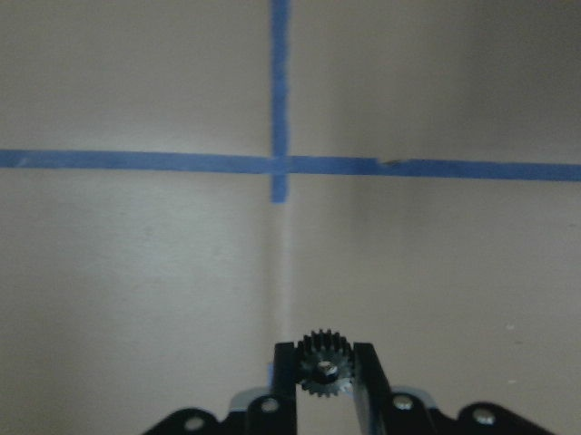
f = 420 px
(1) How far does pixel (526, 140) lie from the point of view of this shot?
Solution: 237 mm
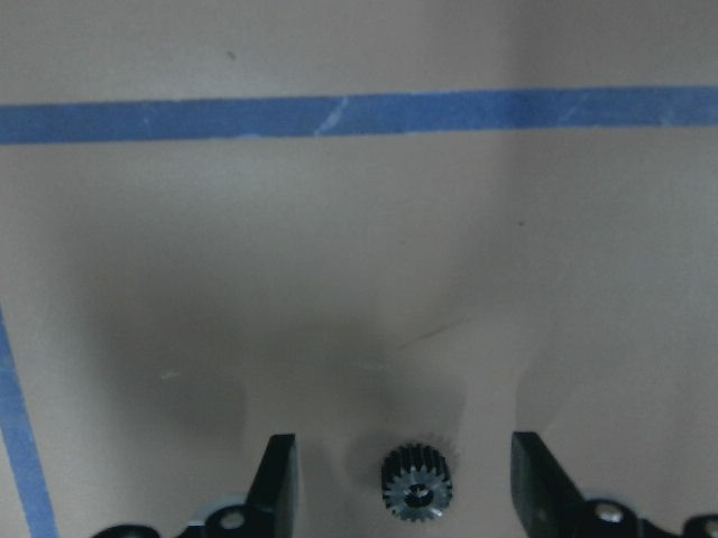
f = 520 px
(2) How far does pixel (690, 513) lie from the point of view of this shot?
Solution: 175 mm
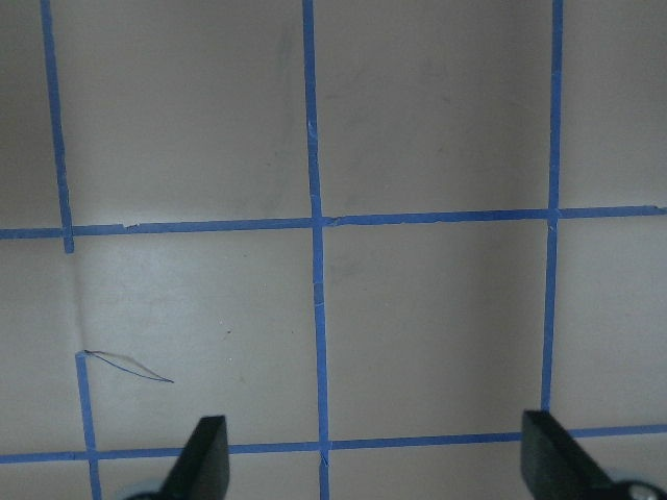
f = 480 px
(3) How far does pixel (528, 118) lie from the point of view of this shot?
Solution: 475 mm
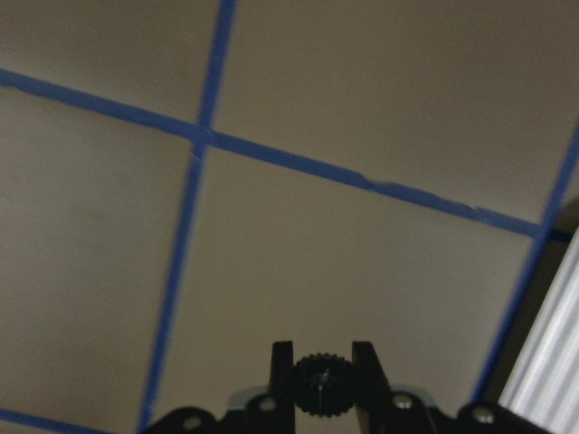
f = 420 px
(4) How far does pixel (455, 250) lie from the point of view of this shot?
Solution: 296 mm
